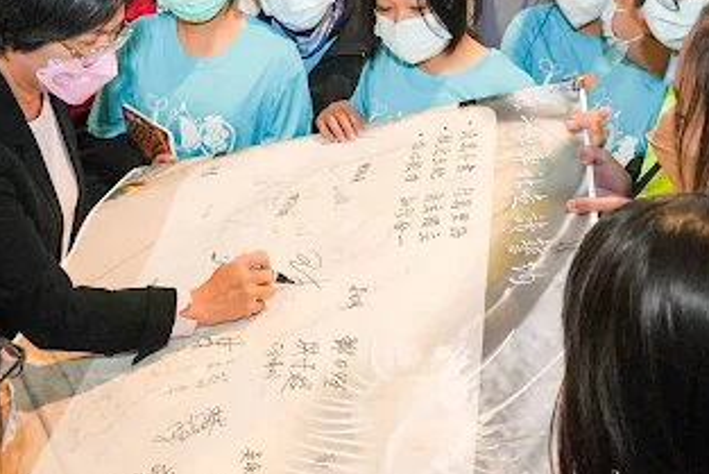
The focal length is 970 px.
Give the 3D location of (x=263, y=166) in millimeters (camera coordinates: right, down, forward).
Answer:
(-193, -149, 2049)

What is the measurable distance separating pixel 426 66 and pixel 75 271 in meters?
0.95

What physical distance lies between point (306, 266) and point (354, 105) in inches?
29.6

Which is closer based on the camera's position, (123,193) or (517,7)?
(123,193)

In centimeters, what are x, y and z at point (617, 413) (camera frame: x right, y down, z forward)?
(25, 17, 98)

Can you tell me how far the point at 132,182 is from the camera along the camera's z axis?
2083 mm

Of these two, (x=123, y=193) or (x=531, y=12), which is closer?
(x=123, y=193)

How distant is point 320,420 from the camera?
1.42 meters

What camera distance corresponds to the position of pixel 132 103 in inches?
90.2

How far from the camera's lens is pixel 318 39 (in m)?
2.50

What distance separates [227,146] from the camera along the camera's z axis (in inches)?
88.3

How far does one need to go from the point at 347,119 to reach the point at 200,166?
0.34 meters

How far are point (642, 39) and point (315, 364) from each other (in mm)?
1258

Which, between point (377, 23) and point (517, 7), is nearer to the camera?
point (377, 23)

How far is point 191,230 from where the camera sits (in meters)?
1.88

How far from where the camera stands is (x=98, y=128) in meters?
2.38

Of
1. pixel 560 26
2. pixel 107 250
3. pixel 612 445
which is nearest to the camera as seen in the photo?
pixel 612 445

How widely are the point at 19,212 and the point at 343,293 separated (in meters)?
0.56

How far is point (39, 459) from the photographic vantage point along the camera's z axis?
1396 mm

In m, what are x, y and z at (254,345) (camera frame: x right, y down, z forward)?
(-0.16, 0.18, 1.57)

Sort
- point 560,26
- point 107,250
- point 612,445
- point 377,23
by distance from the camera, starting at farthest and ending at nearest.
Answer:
point 560,26 > point 377,23 > point 107,250 > point 612,445

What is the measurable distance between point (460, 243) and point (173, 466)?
2.11 feet

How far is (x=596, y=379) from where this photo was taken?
38.7 inches
